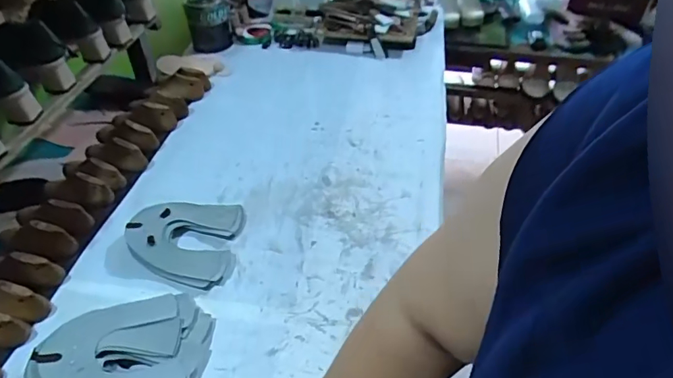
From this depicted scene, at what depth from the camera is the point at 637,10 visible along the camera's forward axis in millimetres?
1585

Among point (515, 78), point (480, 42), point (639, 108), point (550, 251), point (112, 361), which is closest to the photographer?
point (639, 108)

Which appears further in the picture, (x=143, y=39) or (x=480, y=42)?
(x=480, y=42)

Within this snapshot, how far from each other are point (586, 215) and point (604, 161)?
0.088ft

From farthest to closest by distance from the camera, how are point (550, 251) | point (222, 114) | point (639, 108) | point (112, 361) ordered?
point (222, 114) → point (112, 361) → point (550, 251) → point (639, 108)

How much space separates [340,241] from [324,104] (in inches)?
14.47

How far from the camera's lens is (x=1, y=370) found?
25.20 inches

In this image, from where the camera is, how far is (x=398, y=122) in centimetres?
103.9

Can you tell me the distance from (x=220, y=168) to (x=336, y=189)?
22.9 centimetres

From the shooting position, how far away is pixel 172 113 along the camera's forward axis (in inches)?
40.28

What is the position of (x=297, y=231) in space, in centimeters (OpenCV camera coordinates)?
(-6.5, 7.1, 80.9)

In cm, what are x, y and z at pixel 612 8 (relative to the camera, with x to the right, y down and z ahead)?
(90.0, -58.7, 157.0)

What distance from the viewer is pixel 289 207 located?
843 millimetres

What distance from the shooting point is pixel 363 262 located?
2.528 feet

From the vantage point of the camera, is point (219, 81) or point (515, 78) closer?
point (219, 81)

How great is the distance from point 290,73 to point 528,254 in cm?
99.0

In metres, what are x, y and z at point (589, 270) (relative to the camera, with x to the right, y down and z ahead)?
(0.117, 0.038, 0.224)

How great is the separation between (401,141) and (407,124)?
52 mm

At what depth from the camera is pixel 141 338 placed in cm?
63.9

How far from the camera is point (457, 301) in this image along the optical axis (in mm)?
419

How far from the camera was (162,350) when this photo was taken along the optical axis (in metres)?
0.637

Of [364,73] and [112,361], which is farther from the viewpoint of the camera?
[364,73]

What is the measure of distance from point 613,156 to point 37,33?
0.976 metres
